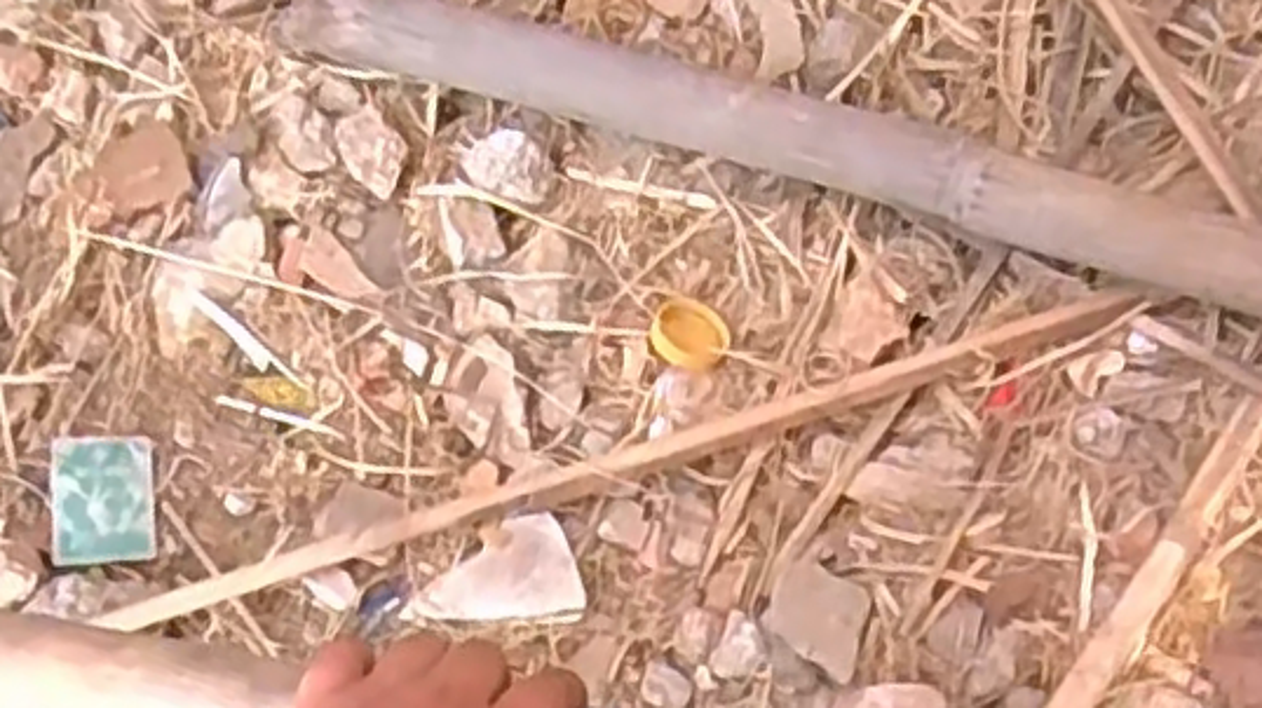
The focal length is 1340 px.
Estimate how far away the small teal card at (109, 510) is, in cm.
67.4
